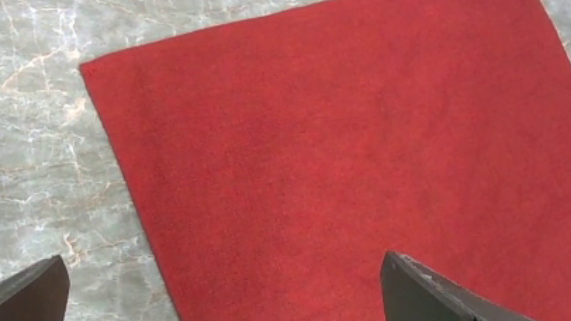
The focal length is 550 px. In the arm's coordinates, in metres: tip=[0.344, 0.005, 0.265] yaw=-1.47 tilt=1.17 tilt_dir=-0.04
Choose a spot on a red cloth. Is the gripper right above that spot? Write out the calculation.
Red cloth: at (412, 117)
Going straight down, the gripper lands at: (115, 319)
Offset right in the image ≈ 0.256 m
Offset up in the image ≈ 0.180 m
Image right, in the arm's axes = (cos(yaw), sin(yaw)) = (cos(-1.47), sin(-1.47)) = (0.101, -0.995)
Image up, in the arm's axes = (-sin(yaw), cos(yaw)) = (0.995, 0.101)
Move = offset right × image right + offset up × image up = 0.256 × (0.101, -0.995) + 0.180 × (0.995, 0.101) = (0.205, -0.237) m
Goal = tip + move = (0.344, 0.005) + (0.205, -0.237) = (0.549, -0.232) m
Length of the move = √(0.205² + (-0.237)²) = 0.313 m
Lined up (within 0.02 m)? 0.313 ≥ 0.02, so no
